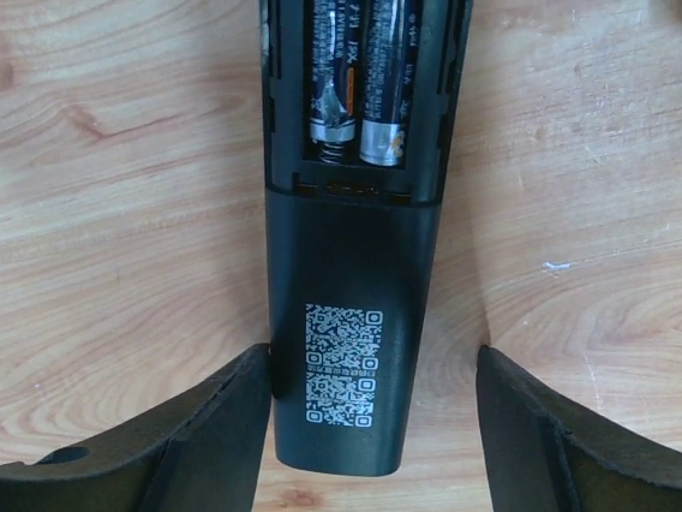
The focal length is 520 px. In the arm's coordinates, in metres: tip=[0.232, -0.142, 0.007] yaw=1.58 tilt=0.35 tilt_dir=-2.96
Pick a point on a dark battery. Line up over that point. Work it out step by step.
Dark battery: pixel (381, 78)
Going straight down, the gripper lands at: (372, 354)
Gap right in the picture ≈ 0.002 m
Gap up in the picture ≈ 0.077 m
Picture right, in the arm's axes = (cos(yaw), sin(yaw)) = (cos(1.58), sin(1.58)) = (-0.009, 1.000)
Picture up, in the arm's axes = (-sin(yaw), cos(yaw)) = (-1.000, -0.009)
Move = gap right × picture right + gap up × picture up = 0.002 × (-0.009, 1.000) + 0.077 × (-1.000, -0.009) = (-0.077, 0.001) m
Target = tip + move = (0.232, -0.142) + (-0.077, 0.001) = (0.155, -0.141) m
Distance to move = √((-0.077)² + 0.001²) = 0.077 m
Lined up before the move (within 0.02 m)? 0.077 ≥ 0.02, so no
